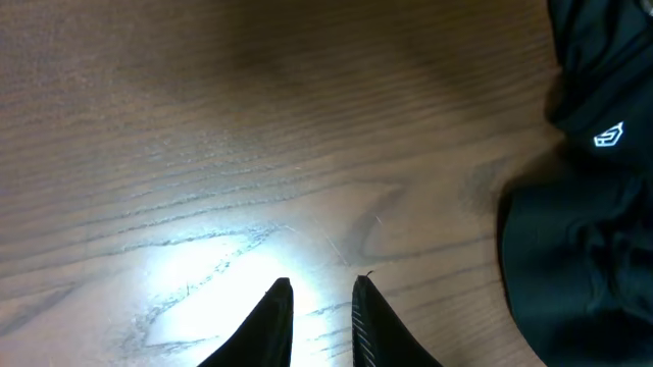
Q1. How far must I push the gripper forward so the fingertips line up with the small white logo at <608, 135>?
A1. Around 5.4in forward.

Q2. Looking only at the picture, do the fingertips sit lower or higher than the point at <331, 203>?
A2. In the picture, the fingertips appear lower than the point at <331, 203>.

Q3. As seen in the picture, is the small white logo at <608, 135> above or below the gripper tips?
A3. The small white logo at <608, 135> appears above the gripper tips in the picture.

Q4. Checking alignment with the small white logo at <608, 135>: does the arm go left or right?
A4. Looks like right.

